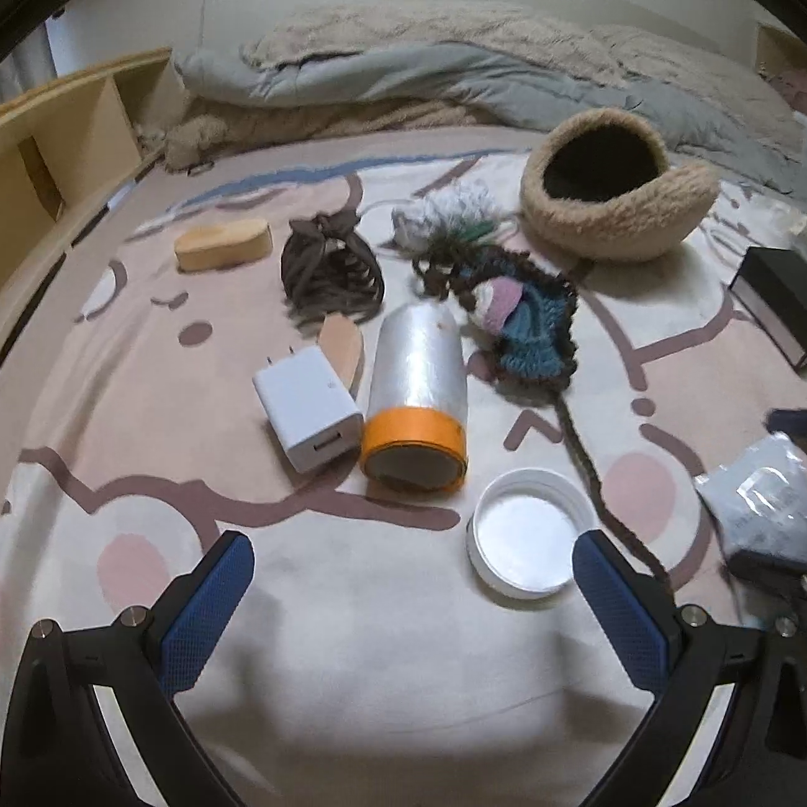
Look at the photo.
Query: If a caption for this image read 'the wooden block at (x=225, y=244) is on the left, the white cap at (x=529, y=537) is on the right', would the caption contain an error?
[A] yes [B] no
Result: [B]
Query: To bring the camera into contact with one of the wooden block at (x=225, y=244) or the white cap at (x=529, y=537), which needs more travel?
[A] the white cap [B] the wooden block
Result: [B]
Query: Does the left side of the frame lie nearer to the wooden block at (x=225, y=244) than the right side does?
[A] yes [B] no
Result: [A]
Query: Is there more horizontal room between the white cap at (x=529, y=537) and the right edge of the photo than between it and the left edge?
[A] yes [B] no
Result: [B]
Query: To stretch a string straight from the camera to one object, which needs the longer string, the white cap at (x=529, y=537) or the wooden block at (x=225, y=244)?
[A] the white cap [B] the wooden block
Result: [B]
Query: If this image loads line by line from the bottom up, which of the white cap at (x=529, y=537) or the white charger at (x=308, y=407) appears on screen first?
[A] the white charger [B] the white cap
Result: [B]
